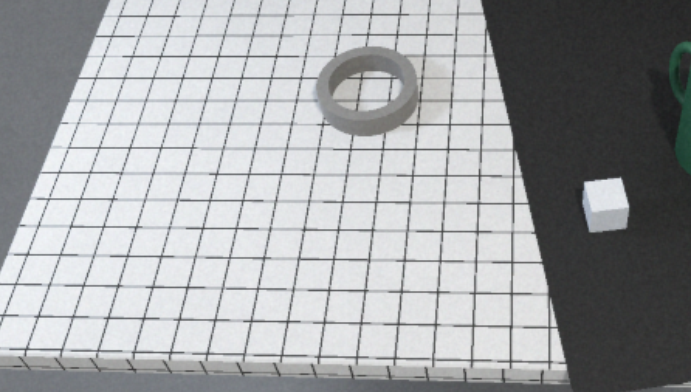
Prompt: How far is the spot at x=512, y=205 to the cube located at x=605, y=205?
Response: 9.0 cm

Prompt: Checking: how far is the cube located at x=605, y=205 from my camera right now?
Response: 81.5 cm

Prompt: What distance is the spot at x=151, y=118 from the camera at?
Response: 99.7 cm

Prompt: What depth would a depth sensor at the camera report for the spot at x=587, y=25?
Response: 99.1 cm

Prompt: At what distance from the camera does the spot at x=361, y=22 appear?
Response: 104.0 cm

